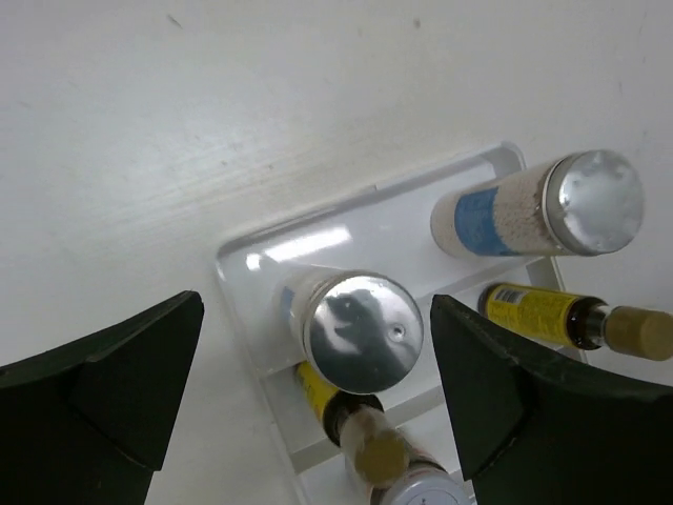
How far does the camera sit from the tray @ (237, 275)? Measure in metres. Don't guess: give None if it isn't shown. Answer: 0.329
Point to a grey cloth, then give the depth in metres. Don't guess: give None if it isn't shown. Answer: None
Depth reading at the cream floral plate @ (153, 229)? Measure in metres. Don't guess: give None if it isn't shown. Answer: None
